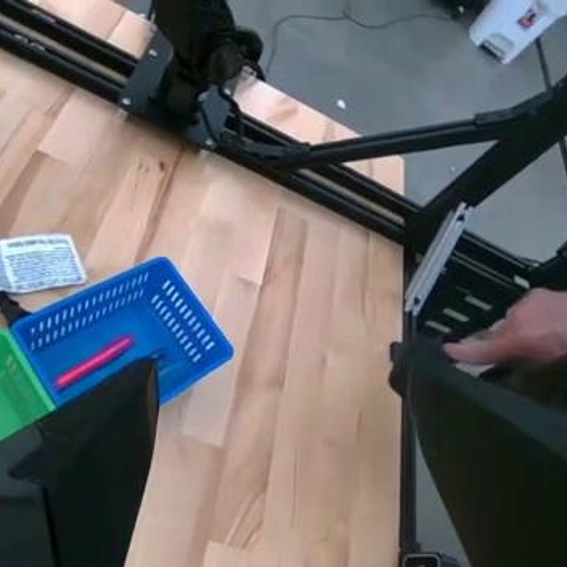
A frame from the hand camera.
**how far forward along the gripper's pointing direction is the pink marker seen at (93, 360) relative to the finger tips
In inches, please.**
12.4 inches from the fingertips.

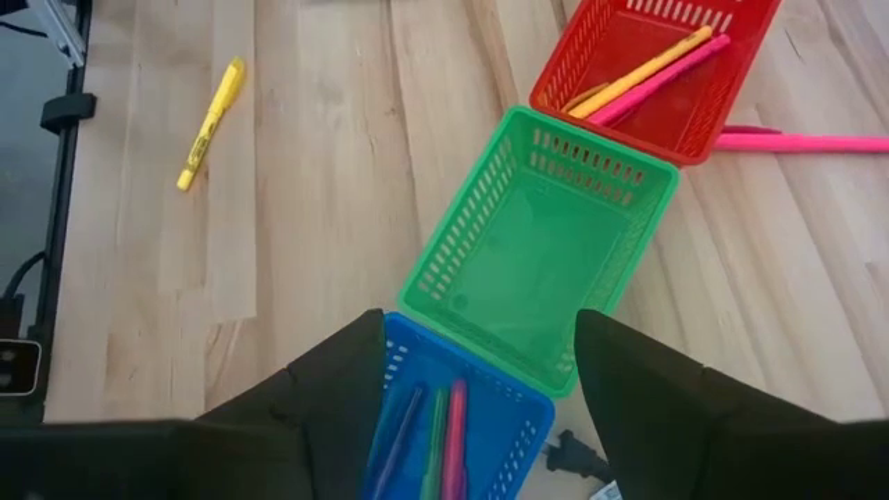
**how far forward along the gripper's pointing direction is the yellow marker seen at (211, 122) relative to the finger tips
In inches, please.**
13.0 inches from the fingertips.

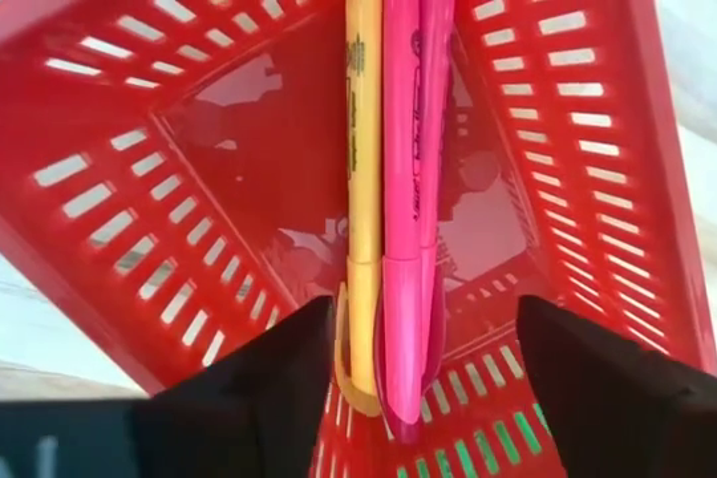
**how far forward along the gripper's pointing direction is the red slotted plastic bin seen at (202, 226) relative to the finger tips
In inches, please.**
0.7 inches from the fingertips.

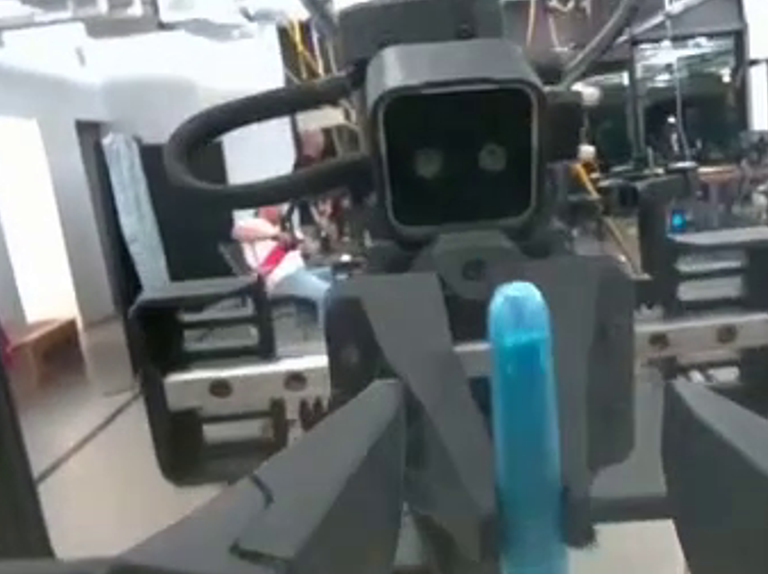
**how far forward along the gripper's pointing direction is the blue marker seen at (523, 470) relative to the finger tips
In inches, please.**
0.5 inches from the fingertips.

